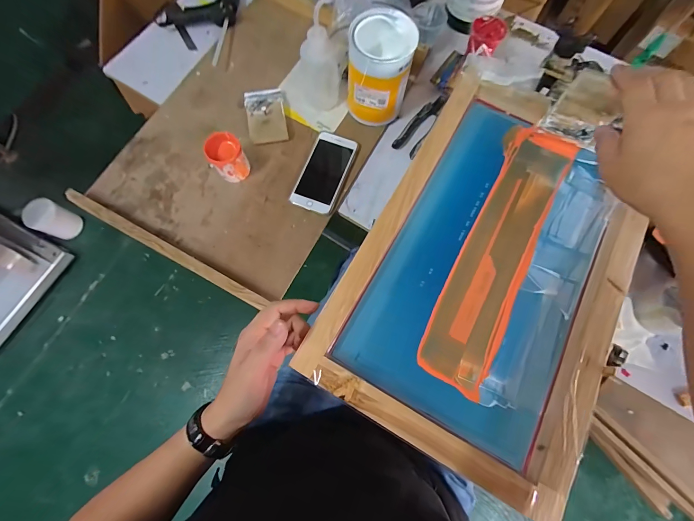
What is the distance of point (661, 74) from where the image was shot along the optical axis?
0.313m

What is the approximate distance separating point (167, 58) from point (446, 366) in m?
0.778

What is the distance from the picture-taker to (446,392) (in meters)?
0.358

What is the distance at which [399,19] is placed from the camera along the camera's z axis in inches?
19.84

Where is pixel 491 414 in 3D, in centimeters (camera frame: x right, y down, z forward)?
(16.2, 17.2, 34.9)

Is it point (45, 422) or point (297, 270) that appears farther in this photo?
point (45, 422)

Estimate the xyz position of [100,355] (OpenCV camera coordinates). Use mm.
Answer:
(-869, 336, 1103)

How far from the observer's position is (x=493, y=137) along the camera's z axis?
1.522ft

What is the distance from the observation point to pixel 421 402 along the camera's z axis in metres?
0.356

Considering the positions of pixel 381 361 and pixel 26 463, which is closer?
pixel 381 361

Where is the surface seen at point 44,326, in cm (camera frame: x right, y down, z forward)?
(-105.9, 23.1, 109.5)

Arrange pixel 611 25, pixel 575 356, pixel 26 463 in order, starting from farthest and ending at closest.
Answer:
pixel 611 25 → pixel 26 463 → pixel 575 356

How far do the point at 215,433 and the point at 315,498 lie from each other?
170 mm

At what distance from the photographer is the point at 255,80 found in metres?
0.646

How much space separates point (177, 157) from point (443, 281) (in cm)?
51.3

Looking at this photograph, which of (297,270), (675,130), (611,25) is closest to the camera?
(675,130)

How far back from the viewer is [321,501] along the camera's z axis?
39.4cm

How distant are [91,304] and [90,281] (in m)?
0.087

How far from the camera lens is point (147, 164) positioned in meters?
0.573

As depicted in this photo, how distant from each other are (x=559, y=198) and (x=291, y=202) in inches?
16.13

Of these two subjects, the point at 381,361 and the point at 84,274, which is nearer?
the point at 381,361

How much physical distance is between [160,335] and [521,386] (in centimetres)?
117.5

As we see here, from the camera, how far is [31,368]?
105.7cm
